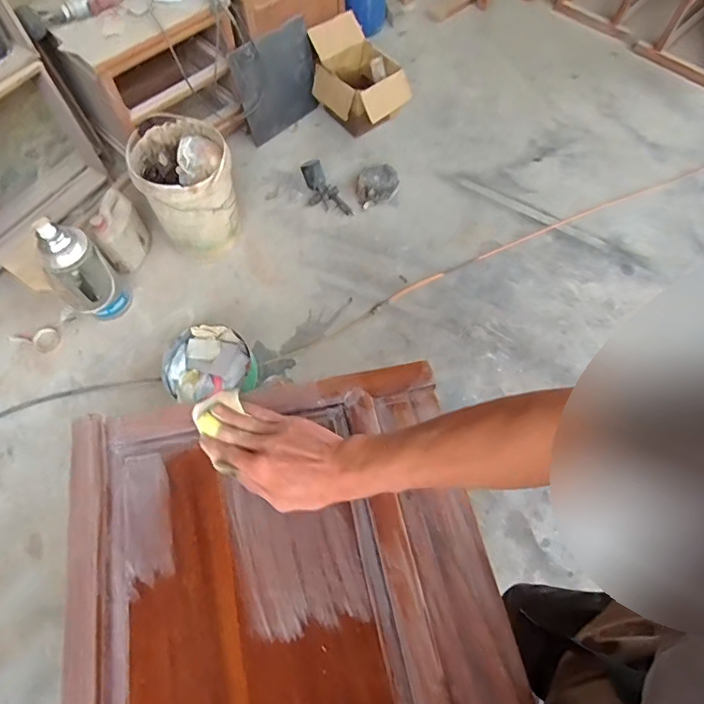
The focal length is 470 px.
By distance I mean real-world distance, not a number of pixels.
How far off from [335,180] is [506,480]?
1803mm

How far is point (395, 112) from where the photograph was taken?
1817mm

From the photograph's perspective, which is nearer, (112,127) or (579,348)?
(579,348)

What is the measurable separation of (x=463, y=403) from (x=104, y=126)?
1.558 metres

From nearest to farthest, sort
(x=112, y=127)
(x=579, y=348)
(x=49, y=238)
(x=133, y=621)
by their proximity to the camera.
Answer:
(x=133, y=621) < (x=49, y=238) < (x=579, y=348) < (x=112, y=127)

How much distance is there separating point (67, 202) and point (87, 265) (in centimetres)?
54.1

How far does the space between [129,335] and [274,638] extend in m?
1.297

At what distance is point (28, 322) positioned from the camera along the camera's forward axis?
1.546 metres

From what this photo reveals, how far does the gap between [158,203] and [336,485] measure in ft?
4.103

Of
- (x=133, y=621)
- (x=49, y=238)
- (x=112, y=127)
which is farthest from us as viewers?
(x=112, y=127)

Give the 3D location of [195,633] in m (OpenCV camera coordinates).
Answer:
(-0.147, 0.266, 0.449)

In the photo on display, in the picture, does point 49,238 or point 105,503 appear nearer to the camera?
point 105,503

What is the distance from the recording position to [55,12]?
56.25 inches

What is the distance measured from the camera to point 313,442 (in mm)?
483

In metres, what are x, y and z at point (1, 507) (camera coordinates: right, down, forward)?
(-0.967, 0.429, 1.311)

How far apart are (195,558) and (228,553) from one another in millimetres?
32

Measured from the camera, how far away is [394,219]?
1.723m

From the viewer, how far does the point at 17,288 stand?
1579 mm

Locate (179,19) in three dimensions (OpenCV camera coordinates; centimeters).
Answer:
(-54.3, -105.0, 149.9)

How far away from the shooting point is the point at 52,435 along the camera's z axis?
1.399 metres

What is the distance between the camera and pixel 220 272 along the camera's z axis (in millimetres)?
1668

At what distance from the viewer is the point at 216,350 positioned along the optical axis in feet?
4.654
